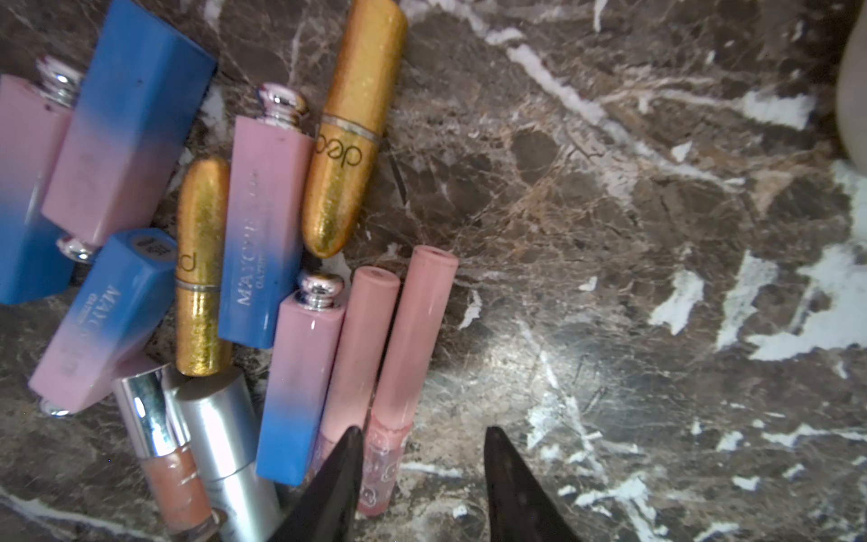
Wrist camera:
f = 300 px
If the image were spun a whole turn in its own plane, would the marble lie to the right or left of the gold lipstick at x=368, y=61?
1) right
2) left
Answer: 1
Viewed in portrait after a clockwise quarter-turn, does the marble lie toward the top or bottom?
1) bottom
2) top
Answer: 1
